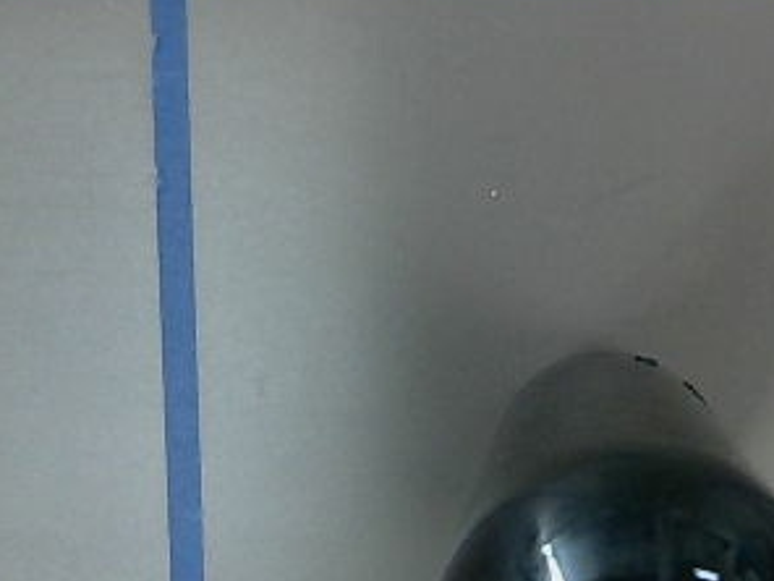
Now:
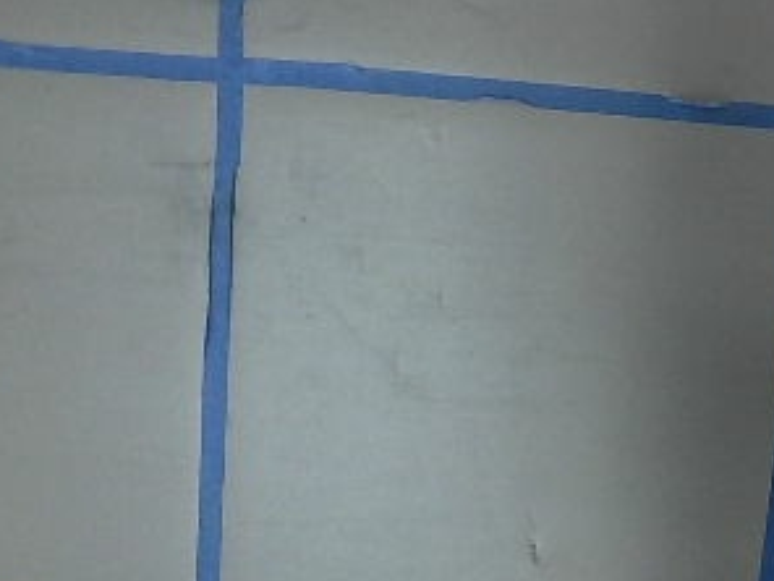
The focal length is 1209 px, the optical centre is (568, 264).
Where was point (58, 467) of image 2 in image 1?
out of view
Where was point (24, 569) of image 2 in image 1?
out of view
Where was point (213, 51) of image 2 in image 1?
out of view
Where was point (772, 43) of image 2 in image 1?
out of view
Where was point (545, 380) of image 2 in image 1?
out of view
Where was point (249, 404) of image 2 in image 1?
out of view
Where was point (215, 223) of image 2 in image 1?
out of view
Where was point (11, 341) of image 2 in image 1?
out of view
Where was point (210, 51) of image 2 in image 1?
out of view
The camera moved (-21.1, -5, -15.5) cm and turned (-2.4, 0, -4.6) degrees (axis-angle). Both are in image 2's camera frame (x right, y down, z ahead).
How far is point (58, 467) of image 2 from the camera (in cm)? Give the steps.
In image 1: out of view, so can't triangulate
Depth by eye: about 50.8 cm
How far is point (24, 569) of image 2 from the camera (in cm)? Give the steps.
In image 1: out of view, so can't triangulate
Depth by eye: about 51.6 cm
